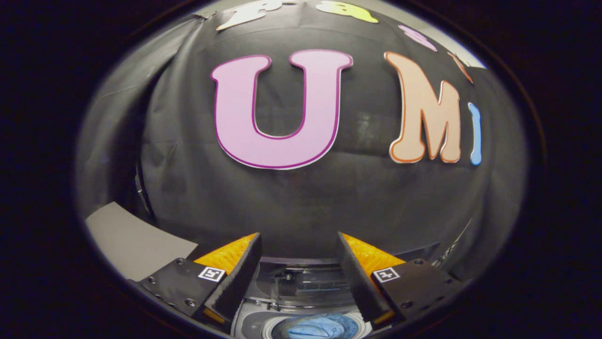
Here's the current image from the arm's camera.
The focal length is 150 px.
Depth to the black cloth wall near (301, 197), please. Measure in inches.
13.3 inches
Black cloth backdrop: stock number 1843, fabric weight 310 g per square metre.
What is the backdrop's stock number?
Stock number 1843
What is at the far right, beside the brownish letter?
It is a narrow blue letter that looks like an I.
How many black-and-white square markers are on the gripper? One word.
Two
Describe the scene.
A wide fisheye view shows a dark cloth backdrop decorated with large colourful letters. Two gripper fingers with orange-yellow inner faces reach in from the bottom. Between them is a grey object with a round part that has something blue in it.
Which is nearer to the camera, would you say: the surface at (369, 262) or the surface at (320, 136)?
the surface at (369, 262)
